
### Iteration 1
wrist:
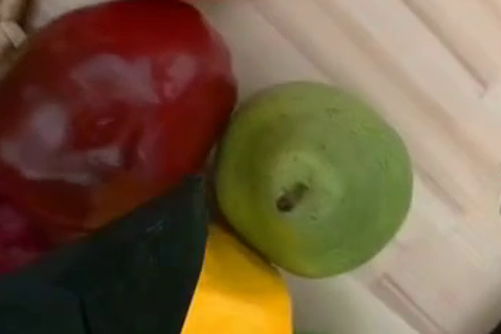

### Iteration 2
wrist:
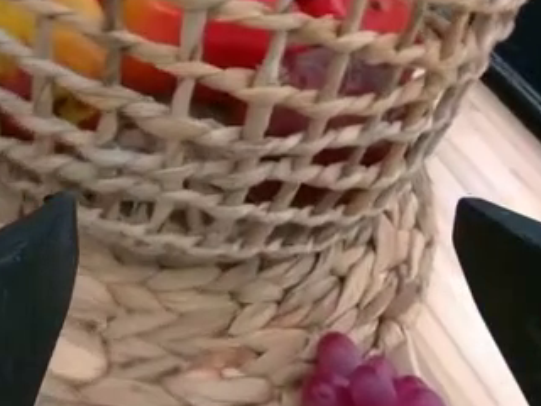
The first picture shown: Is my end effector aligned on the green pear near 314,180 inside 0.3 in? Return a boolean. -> False
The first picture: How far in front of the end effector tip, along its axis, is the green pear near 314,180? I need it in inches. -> 1.3
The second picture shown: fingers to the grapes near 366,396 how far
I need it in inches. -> 5.0
